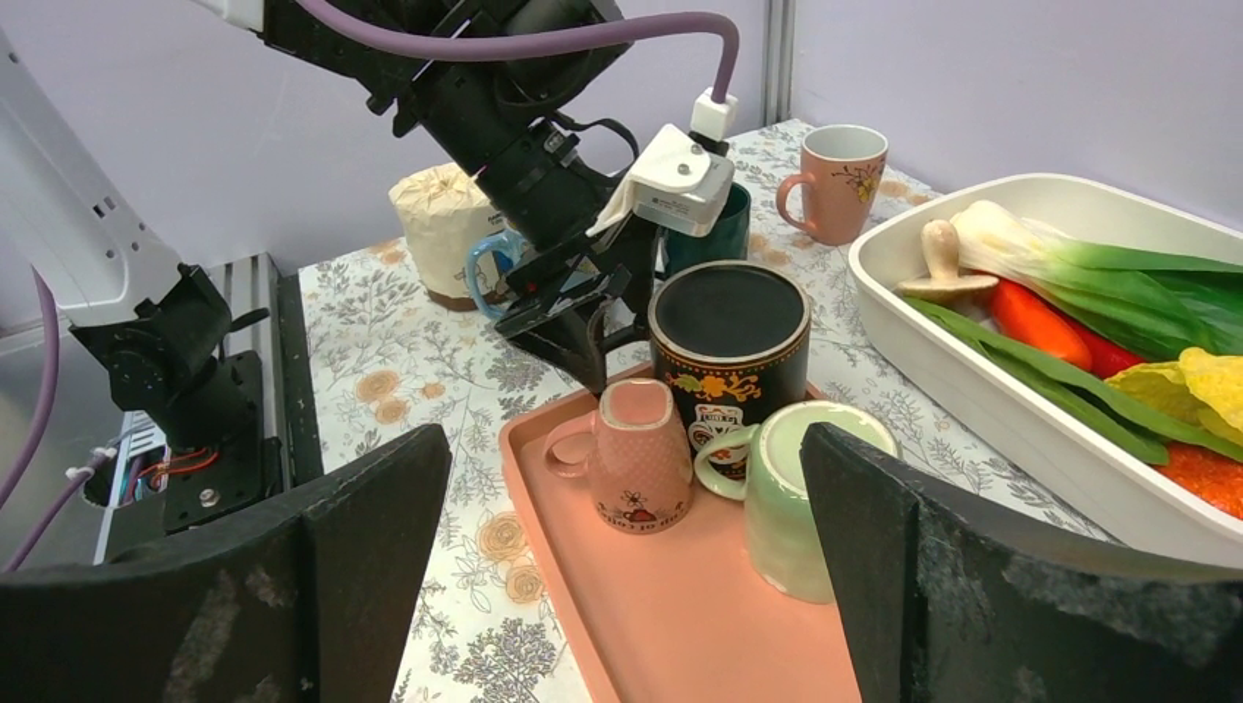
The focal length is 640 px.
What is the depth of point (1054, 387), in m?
0.410
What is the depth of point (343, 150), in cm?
74.1
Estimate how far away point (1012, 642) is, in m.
0.069
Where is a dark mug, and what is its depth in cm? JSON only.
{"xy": [732, 308], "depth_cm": 40.3}
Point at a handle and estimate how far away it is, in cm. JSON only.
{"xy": [710, 475], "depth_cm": 41.8}
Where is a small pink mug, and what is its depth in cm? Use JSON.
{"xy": [619, 445], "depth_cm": 36.9}
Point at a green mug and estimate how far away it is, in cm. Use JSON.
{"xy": [783, 541], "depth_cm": 34.2}
